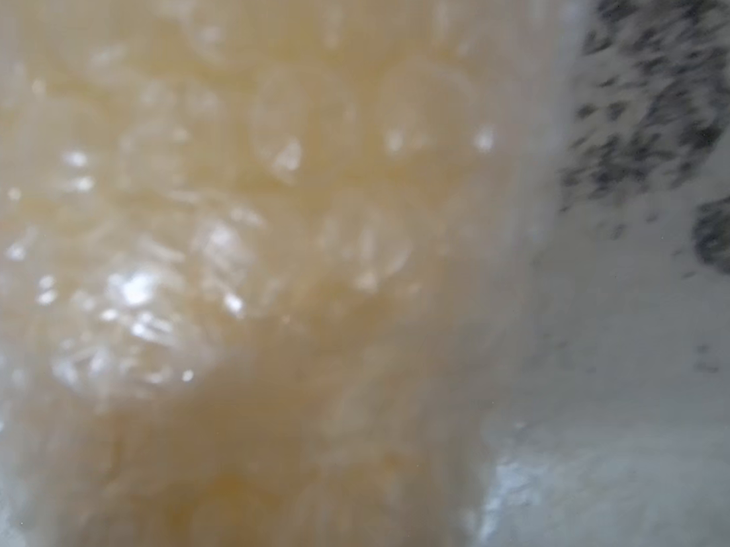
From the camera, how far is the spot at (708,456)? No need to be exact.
14 centimetres
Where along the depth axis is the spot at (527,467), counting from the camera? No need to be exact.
14 centimetres
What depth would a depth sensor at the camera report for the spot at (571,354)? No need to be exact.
14 centimetres
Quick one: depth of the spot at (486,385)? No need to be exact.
13 centimetres
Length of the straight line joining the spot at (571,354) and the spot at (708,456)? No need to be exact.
4 centimetres
